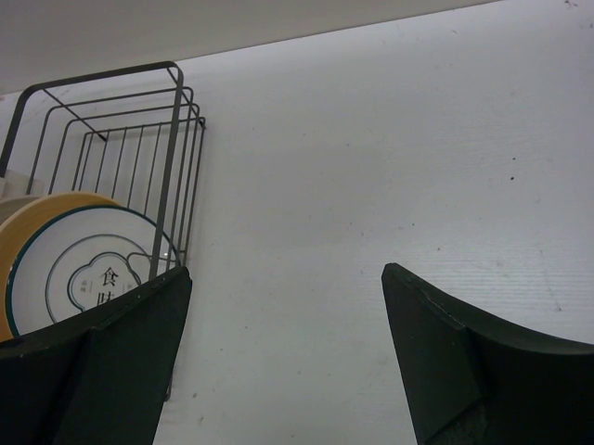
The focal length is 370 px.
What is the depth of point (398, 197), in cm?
42.3
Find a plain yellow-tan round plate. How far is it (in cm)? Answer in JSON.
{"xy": [28, 220], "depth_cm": 32.7}
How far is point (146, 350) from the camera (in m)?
0.106
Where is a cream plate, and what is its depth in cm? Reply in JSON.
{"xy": [85, 259], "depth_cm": 37.4}
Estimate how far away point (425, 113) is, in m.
0.444
